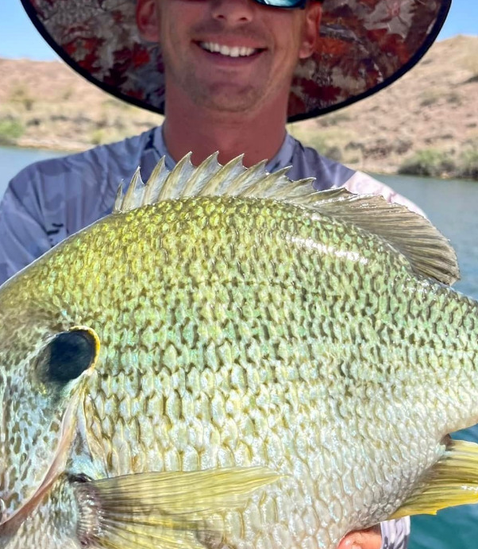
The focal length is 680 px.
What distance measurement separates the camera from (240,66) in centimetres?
239

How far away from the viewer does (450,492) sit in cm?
162

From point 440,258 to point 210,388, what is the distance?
0.74 meters

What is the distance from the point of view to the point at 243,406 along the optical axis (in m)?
1.46

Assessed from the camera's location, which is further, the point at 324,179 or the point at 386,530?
the point at 324,179

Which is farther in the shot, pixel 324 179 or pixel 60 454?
pixel 324 179

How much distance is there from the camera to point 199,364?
1496 millimetres

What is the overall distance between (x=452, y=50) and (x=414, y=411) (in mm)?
72764

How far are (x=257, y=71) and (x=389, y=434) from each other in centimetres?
140

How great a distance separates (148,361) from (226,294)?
0.79ft

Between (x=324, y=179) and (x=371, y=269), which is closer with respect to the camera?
(x=371, y=269)

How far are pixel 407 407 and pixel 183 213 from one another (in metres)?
0.71

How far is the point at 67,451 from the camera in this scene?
1.47m

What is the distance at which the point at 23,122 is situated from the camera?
4685 cm

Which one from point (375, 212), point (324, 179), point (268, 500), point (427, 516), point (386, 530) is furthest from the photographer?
point (427, 516)

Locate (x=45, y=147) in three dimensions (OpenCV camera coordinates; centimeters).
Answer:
(-1223, -804, 4223)

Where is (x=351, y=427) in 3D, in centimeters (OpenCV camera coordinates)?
(25, 34, 152)

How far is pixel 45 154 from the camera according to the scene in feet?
121

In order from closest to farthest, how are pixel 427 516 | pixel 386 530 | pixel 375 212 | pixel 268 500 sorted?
pixel 268 500
pixel 375 212
pixel 386 530
pixel 427 516

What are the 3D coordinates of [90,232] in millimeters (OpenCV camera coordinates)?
(-373, -105, 1681)

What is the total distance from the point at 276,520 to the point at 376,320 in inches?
20.0

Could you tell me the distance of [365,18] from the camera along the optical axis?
3.00 meters

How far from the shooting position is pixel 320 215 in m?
1.75
